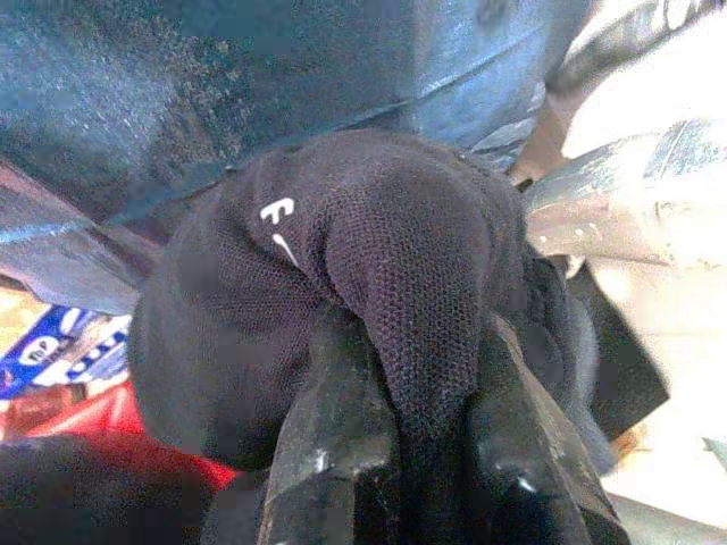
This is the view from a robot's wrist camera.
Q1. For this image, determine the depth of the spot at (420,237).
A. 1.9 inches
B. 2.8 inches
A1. B. 2.8 inches

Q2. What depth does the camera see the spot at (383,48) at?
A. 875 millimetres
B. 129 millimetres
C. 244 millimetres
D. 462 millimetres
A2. C. 244 millimetres

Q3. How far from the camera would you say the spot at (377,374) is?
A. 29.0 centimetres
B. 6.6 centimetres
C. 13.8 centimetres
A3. B. 6.6 centimetres

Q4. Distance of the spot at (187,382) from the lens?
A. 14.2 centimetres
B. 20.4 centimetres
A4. A. 14.2 centimetres

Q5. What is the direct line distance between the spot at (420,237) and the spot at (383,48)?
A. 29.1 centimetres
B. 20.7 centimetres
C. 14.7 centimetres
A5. B. 20.7 centimetres

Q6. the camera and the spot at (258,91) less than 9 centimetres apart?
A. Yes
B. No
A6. B. No

